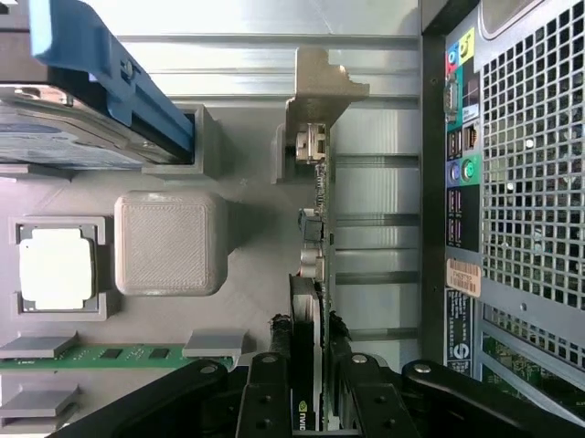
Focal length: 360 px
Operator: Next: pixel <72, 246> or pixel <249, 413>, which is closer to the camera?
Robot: Pixel <249, 413>
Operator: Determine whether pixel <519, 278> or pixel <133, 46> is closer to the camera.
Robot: Pixel <519, 278>
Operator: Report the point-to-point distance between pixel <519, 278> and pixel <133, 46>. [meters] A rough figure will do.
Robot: 0.26 m
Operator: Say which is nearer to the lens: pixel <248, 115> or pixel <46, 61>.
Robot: Pixel <46, 61>
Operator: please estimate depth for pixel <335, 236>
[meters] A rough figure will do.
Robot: 0.24 m
